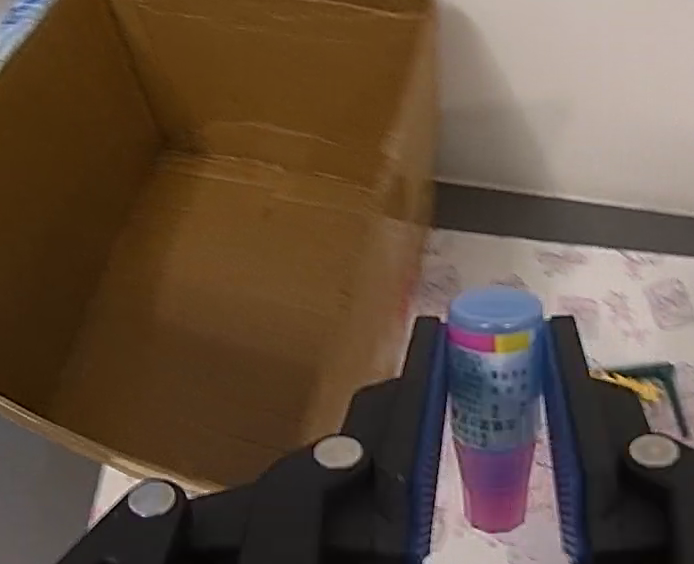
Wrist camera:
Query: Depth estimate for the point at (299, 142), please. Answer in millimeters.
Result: Estimated at 483 mm.
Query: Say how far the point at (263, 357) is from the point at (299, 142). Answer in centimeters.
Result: Around 17.0 cm, point to point.
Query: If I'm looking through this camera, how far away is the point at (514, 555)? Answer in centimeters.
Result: 38.0 cm or so.
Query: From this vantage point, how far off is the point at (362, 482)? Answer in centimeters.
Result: It's roughly 8.1 cm from the lens.
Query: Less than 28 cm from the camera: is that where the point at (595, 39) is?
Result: No
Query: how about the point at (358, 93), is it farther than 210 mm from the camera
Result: Yes
